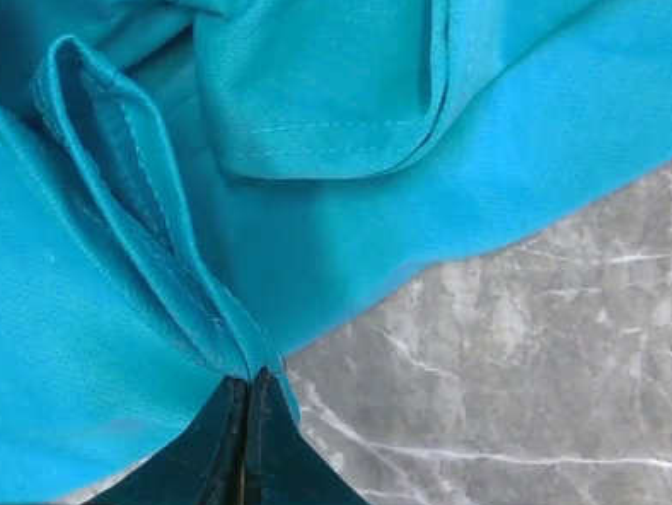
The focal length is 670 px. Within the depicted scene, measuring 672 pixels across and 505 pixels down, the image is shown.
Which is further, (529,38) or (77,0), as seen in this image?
(529,38)

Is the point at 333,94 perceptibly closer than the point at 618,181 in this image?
Yes

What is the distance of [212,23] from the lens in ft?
0.524

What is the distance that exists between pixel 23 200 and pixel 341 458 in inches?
5.36

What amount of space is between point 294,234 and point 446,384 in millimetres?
76

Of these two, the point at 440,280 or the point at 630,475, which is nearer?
the point at 440,280

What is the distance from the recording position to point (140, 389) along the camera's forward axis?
0.178 meters

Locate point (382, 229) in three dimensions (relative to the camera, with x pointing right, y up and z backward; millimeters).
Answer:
(13, 6, -196)

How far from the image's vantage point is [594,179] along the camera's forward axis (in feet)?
0.650

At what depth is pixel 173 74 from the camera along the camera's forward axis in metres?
0.176

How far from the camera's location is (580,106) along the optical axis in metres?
0.191

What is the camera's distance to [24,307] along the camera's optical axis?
0.172 metres

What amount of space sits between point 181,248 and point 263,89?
46 mm

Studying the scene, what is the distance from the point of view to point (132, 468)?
0.197m

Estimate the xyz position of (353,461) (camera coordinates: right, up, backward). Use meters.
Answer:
(0.006, -0.074, -0.233)

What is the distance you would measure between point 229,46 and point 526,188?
0.300ft

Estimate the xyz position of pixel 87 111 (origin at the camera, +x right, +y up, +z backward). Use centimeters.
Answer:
(-5.2, 2.9, -13.8)

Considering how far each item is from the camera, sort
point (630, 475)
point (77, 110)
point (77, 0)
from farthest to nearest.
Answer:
1. point (630, 475)
2. point (77, 0)
3. point (77, 110)

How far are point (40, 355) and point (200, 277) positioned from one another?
2.51 inches

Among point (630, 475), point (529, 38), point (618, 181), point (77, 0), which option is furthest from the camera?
point (630, 475)

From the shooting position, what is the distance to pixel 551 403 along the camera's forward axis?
0.753 feet

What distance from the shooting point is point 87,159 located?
0.438 feet

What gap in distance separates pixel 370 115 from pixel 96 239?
2.96 inches
